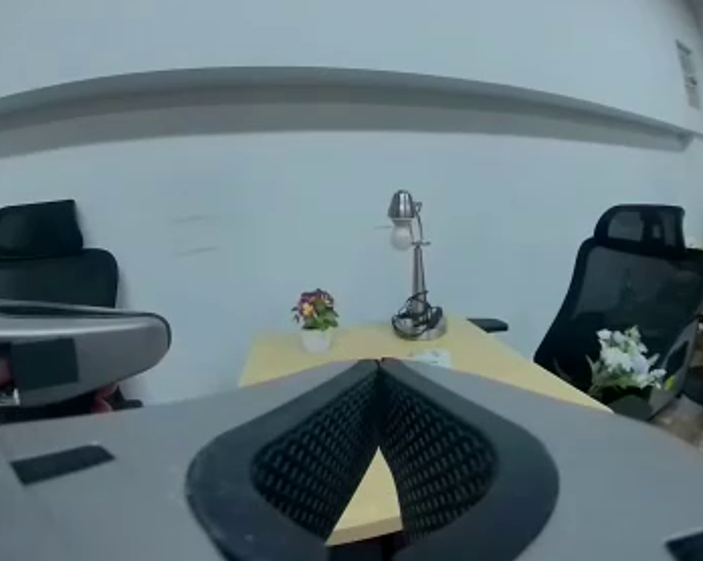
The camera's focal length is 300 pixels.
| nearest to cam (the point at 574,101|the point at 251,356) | point at 251,356 |
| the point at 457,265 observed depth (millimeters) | 1149 |
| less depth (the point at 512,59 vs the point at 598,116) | point at 512,59 |
